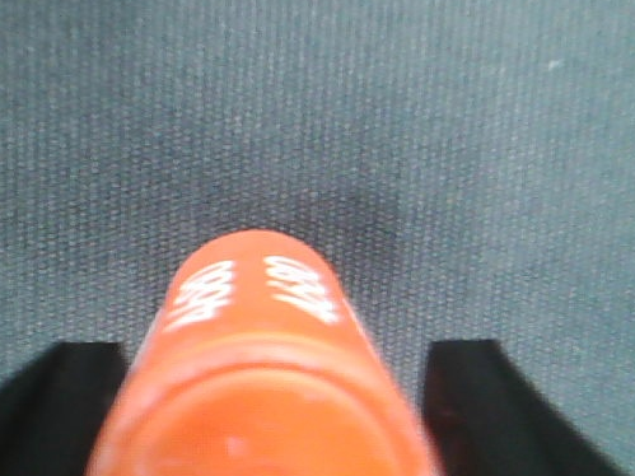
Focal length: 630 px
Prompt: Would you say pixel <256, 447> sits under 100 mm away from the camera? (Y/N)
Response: Y

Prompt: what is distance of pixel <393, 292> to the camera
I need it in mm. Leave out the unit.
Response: 158

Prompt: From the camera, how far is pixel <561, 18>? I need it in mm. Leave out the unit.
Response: 149

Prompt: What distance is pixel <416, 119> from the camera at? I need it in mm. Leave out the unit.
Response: 150

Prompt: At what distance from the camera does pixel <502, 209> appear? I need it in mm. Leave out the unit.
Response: 156

